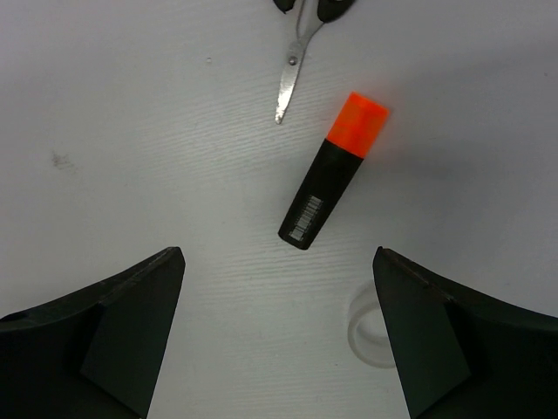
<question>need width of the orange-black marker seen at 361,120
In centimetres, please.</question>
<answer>I'd put it at 2.6 centimetres.</answer>
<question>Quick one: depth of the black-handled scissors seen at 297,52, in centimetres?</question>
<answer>It's 21.3 centimetres away.</answer>
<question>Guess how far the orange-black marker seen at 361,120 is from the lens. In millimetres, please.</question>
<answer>203 millimetres, roughly.</answer>
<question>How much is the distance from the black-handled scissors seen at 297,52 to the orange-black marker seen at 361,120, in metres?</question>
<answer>approx 0.059 metres</answer>
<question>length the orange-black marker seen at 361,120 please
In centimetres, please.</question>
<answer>It's 10.3 centimetres long.</answer>
